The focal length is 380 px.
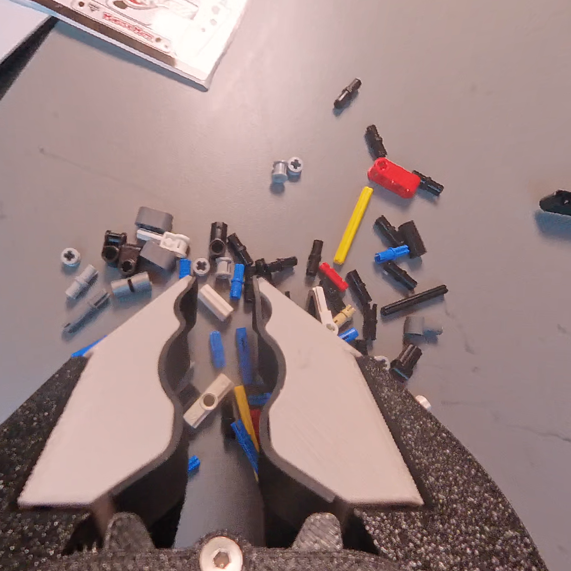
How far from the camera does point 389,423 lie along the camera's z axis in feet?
0.26

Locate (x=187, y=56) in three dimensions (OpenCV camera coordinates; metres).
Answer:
(-0.049, -0.109, 0.188)

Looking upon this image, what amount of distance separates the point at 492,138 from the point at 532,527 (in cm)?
17.9

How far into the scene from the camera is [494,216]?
0.20 metres

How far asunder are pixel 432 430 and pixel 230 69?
0.608 ft

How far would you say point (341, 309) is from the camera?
171 millimetres

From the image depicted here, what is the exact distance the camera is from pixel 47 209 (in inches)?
6.27

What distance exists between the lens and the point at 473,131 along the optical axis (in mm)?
209

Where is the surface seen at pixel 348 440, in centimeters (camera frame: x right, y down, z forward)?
(1.2, 3.1, 7.4)

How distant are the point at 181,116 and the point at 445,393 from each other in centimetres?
17.6

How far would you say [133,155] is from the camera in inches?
6.81

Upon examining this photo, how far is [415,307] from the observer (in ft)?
0.60

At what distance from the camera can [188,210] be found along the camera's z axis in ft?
0.56

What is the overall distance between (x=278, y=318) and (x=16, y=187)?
0.14 meters

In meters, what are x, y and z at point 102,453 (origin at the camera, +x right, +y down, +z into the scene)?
(-0.035, 0.032, 0.064)

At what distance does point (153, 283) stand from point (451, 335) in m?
0.14

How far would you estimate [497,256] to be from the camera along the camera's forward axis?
0.20m
